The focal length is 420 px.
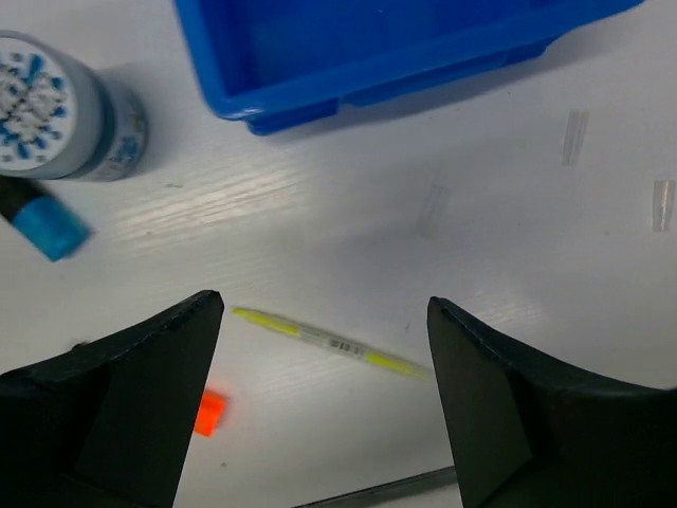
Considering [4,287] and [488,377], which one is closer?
[488,377]

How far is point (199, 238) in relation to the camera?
26.6cm

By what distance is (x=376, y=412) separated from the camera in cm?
28.6

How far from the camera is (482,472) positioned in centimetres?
9.1

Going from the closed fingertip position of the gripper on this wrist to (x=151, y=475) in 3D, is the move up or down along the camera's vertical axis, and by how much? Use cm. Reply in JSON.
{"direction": "down", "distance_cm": 3.5}

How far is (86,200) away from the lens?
261 millimetres

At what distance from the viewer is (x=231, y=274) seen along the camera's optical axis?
270mm

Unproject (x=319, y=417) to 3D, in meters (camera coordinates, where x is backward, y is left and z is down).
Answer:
(-0.286, 0.013, 0.110)

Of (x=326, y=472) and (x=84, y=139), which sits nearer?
(x=84, y=139)

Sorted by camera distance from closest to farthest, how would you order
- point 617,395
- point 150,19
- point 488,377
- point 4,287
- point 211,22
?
point 617,395 < point 488,377 < point 211,22 < point 150,19 < point 4,287

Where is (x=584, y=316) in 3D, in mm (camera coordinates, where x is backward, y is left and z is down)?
(-280, -167, 40)

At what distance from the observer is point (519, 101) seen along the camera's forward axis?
0.850 ft

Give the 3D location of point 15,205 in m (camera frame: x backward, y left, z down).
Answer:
(-0.246, 0.193, -0.031)

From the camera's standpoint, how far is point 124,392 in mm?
84

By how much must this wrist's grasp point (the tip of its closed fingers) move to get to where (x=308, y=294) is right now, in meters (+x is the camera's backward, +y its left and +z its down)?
(-0.124, 0.014, 0.008)

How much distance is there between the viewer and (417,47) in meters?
0.175

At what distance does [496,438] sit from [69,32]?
0.307 m

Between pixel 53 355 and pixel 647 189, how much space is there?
1.341ft

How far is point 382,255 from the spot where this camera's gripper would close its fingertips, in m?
0.127

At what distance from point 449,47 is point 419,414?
0.228 metres

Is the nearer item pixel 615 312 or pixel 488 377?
pixel 488 377

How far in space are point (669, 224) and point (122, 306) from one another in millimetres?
366

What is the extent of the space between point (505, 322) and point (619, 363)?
0.089 meters

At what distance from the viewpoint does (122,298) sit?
27.1 cm

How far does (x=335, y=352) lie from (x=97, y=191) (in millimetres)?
185

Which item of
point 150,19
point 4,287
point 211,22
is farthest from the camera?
point 4,287

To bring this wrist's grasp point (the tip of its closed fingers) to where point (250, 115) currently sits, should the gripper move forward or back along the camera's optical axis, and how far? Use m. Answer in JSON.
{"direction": "forward", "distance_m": 0.030}
